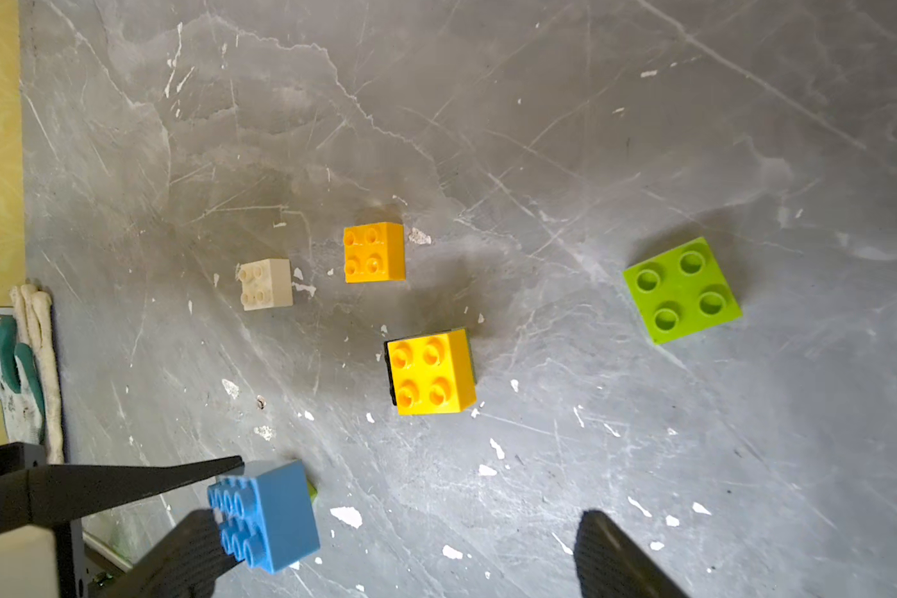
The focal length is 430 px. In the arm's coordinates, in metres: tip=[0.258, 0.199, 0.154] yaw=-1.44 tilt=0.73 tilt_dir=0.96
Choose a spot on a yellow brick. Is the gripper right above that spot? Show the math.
Yellow brick: pixel (431, 360)
Spot straight below the gripper: (553, 396)
Offset right in the image ≈ -0.038 m
Offset up in the image ≈ 0.021 m
Image right, in the arm's axes = (cos(yaw), sin(yaw)) = (cos(-1.44), sin(-1.44)) = (0.130, -0.991)
Image up, in the arm's axes = (-sin(yaw), cos(yaw)) = (0.991, 0.130)
Move = offset right × image right + offset up × image up = -0.038 × (0.130, -0.991) + 0.021 × (0.991, 0.130) = (0.016, 0.040) m
Goal = tip + move = (0.258, 0.199) + (0.016, 0.040) = (0.274, 0.239) m
Length of the move = √(0.016² + 0.040²) = 0.043 m
Lined up (within 0.02 m)? 0.043 ≥ 0.02, so no
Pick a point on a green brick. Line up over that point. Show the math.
Green brick: pixel (679, 289)
Spot straight below the gripper: (553, 396)
Offset right in the image ≈ 0.052 m
Offset up in the image ≈ 0.051 m
Image right, in the arm's axes = (cos(yaw), sin(yaw)) = (cos(-1.44), sin(-1.44)) = (0.130, -0.991)
Image up, in the arm's axes = (-sin(yaw), cos(yaw)) = (0.991, 0.130)
Move = offset right × image right + offset up × image up = 0.052 × (0.130, -0.991) + 0.051 × (0.991, 0.130) = (0.057, -0.045) m
Goal = tip + move = (0.258, 0.199) + (0.057, -0.045) = (0.315, 0.154) m
Length of the move = √(0.057² + (-0.045)²) = 0.073 m
Lined up before moving (within 0.02 m)? 0.073 ≥ 0.02, so no
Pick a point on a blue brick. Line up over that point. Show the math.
Blue brick: pixel (252, 537)
Spot straight below the gripper: (553, 396)
Offset right in the image ≈ -0.085 m
Offset up in the image ≈ -0.040 m
Image right, in the arm's axes = (cos(yaw), sin(yaw)) = (cos(-1.44), sin(-1.44)) = (0.130, -0.991)
Image up, in the arm's axes = (-sin(yaw), cos(yaw)) = (0.991, 0.130)
Move = offset right × image right + offset up × image up = -0.085 × (0.130, -0.991) + (-0.040) × (0.991, 0.130) = (-0.051, 0.079) m
Goal = tip + move = (0.258, 0.199) + (-0.051, 0.079) = (0.207, 0.278) m
Length of the move = √((-0.051)² + 0.079²) = 0.094 m
Lined up before moving (within 0.02 m)? 0.094 ≥ 0.02, so no
